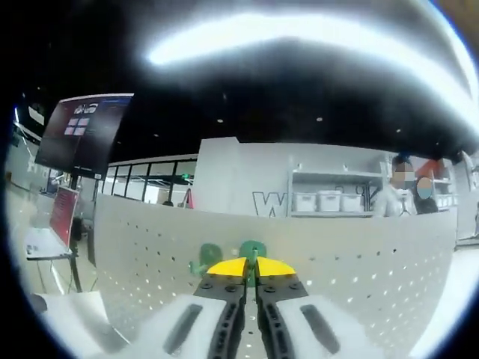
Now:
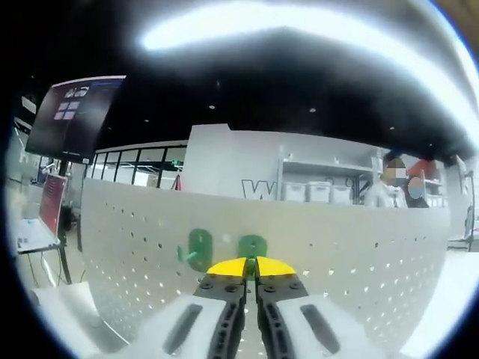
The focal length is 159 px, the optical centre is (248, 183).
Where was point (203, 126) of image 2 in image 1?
[213, 139]
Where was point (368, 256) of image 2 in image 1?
[371, 264]
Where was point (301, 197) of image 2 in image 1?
[311, 207]
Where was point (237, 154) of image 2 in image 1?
[247, 166]
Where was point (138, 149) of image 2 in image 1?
[149, 164]
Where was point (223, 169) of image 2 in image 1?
[233, 182]
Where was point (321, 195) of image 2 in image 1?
[331, 204]
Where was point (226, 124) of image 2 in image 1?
[234, 137]
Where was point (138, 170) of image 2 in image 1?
[148, 184]
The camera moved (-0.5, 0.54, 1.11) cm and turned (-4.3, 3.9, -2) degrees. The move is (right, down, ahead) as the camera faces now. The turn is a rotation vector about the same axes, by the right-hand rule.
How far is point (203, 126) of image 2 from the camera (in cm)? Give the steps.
Same point in image 1: (213, 139)
Lens distortion: too large to triangulate
Depth ≈ 288.9 cm
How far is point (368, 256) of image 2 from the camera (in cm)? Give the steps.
Same point in image 1: (371, 264)
Lens distortion: too large to triangulate
Depth ≈ 11.4 cm
